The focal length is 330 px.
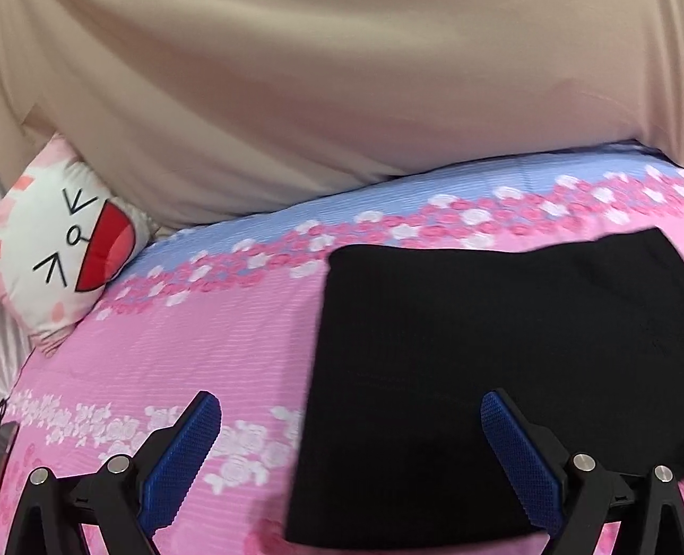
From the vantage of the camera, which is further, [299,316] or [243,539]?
[299,316]

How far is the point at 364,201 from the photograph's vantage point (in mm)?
471

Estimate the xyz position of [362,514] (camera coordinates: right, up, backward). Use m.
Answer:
(0.009, -0.111, -0.125)

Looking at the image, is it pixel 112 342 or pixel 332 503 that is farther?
pixel 112 342

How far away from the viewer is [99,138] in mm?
442

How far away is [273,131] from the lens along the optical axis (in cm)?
43.5

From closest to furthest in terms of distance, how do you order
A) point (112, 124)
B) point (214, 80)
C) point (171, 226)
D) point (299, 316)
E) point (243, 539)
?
point (243, 539) → point (299, 316) → point (214, 80) → point (112, 124) → point (171, 226)

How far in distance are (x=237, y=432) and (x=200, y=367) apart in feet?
0.311

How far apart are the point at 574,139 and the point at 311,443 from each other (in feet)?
1.784

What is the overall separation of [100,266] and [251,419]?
0.500m

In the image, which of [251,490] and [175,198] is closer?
[251,490]

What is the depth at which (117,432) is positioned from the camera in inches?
9.33

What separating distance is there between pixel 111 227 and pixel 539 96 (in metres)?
0.753

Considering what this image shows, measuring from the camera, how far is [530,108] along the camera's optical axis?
0.366 meters

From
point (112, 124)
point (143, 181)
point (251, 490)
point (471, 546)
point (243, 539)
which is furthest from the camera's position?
point (143, 181)

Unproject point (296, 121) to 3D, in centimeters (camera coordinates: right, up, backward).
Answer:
(-6.3, 21.8, -41.5)

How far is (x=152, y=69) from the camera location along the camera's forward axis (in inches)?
13.77

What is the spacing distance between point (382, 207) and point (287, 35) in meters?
0.265

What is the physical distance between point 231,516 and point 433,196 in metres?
0.425

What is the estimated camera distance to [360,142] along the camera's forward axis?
442mm

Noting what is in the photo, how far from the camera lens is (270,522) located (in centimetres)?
15.2

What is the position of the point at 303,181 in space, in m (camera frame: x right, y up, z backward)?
(-0.061, 0.155, -0.507)

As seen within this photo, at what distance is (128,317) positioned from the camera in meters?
0.415
